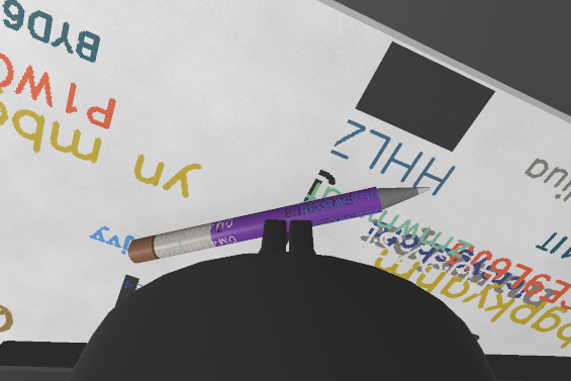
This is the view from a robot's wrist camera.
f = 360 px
The pen, left of the hand or right of it? Left, that's it.
The spot at pixel (415, 55), left of the hand or right of it? Right, that's it.
The spot at pixel (446, 207), left of the hand or right of it? Right, that's it.
The spot at pixel (355, 16), left of the hand or right of it? Right, that's it.
